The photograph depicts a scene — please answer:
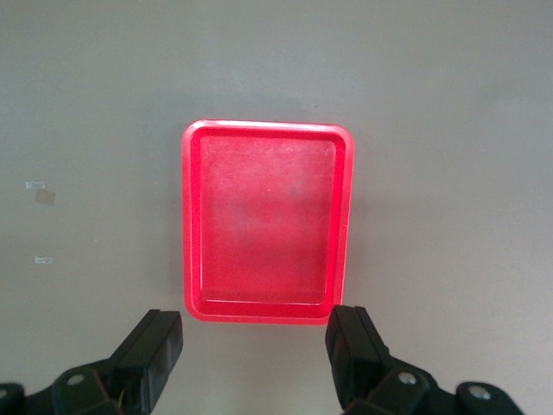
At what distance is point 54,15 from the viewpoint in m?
0.501

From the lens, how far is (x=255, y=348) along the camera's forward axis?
60.6cm

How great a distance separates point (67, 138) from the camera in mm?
535

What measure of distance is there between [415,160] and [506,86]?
0.583 ft

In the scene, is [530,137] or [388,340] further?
[388,340]

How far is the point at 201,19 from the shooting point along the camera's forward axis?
19.74 inches

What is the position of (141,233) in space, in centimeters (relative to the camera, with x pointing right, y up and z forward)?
(-23.3, -4.1, 56.6)

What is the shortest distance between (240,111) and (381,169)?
0.246 m

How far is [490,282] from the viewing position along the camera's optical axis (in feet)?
1.909

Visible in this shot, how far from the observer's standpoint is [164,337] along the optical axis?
0.180 meters

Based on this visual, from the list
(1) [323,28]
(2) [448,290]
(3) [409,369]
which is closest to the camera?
(3) [409,369]

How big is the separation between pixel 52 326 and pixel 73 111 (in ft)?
1.262

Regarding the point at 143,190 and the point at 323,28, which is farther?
the point at 143,190

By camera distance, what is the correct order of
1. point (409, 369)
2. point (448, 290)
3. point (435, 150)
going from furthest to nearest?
point (448, 290) > point (435, 150) > point (409, 369)

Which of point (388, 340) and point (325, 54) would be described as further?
point (388, 340)

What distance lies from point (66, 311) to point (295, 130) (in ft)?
1.685

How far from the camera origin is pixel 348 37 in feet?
1.660

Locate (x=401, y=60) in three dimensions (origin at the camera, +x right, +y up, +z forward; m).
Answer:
(0.189, 0.228, 0.512)

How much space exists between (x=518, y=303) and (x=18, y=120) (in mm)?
900

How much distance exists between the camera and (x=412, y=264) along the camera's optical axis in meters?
0.576

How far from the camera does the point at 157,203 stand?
55.6cm

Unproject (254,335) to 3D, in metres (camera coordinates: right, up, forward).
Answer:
(-0.044, -0.227, 0.601)

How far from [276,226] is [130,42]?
36.5 cm
